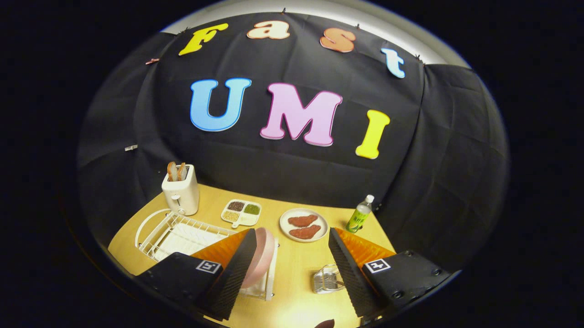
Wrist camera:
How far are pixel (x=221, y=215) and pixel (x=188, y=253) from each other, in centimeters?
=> Close to 23.6 cm.
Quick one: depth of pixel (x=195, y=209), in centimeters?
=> The depth is 47.7 cm.
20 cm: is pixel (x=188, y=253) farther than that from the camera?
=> yes
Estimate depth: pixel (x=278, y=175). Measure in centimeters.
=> 74.6 cm.
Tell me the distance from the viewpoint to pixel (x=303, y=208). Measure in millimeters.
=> It's roughly 636 mm from the lens.
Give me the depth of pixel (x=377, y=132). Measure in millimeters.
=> It's roughly 705 mm from the lens.
